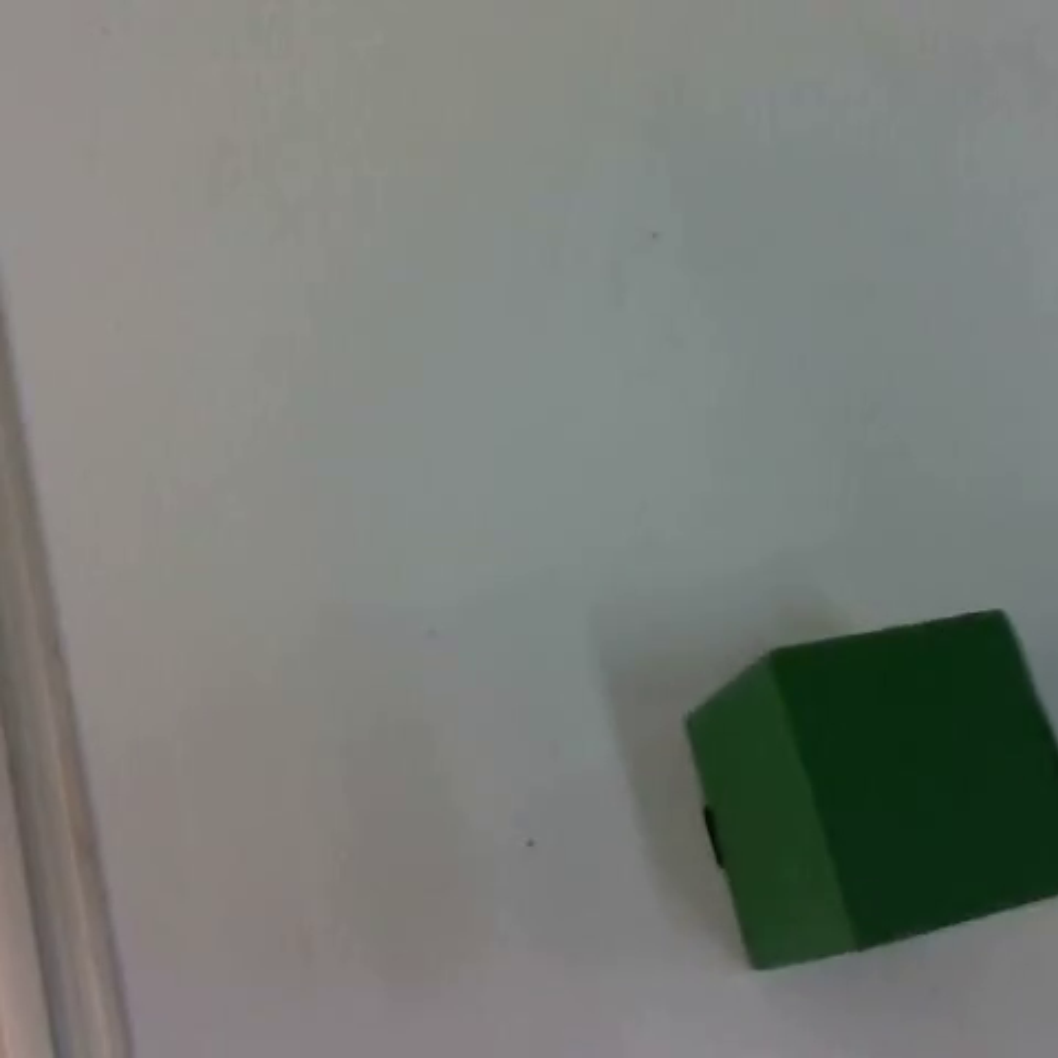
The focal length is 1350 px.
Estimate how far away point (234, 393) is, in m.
0.266
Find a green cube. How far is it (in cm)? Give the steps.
Location: (889, 792)
Opposite edges: (846, 637), (929, 929)
Size in pixels = sqrt((929 - 846)^2 + (929 - 637)^2) = 304 px
Actual size: about 4.9 cm
Distance from the camera = focal length * actual size / size in pixels = 1350 * 4.9 / 304 = 21.8 cm
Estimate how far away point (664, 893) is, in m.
0.255
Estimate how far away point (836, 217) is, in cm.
33.6
